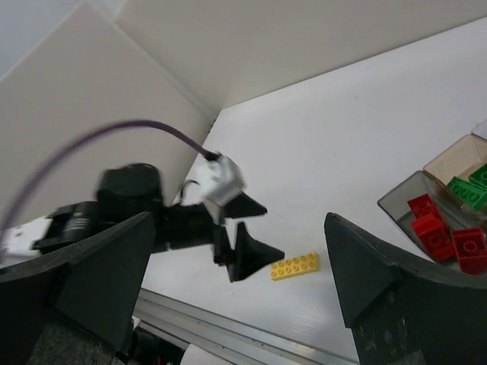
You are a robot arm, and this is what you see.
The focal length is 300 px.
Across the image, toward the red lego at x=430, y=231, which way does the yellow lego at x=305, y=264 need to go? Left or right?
right
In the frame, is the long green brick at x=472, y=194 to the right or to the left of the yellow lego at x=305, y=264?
right
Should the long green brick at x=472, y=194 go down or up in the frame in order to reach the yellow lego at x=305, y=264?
down
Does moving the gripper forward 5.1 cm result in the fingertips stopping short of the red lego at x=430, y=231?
yes
